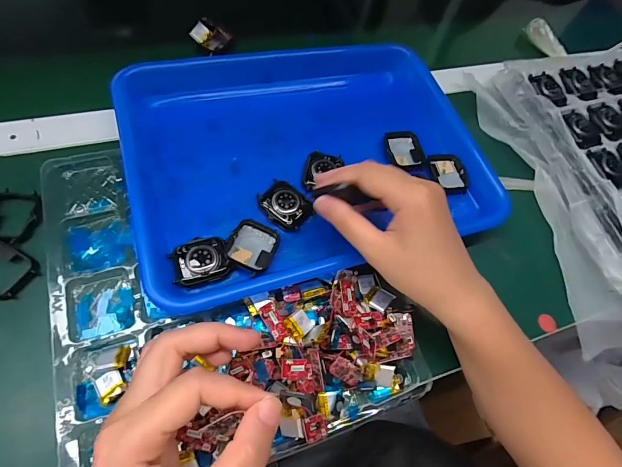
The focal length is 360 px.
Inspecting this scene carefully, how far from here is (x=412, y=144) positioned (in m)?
0.372

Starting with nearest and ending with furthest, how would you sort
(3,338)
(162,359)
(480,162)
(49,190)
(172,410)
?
(172,410) < (162,359) < (3,338) < (49,190) < (480,162)

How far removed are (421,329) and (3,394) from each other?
307mm

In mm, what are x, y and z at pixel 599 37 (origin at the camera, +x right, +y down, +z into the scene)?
(770, -523, 959)

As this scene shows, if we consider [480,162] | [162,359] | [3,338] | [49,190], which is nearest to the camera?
[162,359]

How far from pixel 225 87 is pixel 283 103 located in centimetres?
6.1

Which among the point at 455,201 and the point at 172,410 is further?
the point at 455,201

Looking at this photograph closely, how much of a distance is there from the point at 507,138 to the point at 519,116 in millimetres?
31

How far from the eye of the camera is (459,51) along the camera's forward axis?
0.931m

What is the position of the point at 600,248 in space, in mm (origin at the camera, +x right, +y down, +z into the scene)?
(277, 14, 344)

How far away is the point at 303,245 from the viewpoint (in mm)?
308

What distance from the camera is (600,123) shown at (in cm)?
38.4

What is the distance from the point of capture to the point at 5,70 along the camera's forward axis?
70.7 cm

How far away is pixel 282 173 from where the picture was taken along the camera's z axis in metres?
0.337

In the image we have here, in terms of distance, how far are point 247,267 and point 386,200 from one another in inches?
4.77

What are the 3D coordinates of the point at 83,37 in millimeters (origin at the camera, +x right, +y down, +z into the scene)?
(-541, -465, 853)

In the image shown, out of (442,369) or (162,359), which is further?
(442,369)

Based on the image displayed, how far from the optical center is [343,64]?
38.8cm

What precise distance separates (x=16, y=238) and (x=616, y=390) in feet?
3.124

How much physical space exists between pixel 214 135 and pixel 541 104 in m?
0.345

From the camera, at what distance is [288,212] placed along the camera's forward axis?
1.016 ft

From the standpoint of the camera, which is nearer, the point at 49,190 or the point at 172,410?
the point at 172,410

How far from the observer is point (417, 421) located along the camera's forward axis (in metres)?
0.491
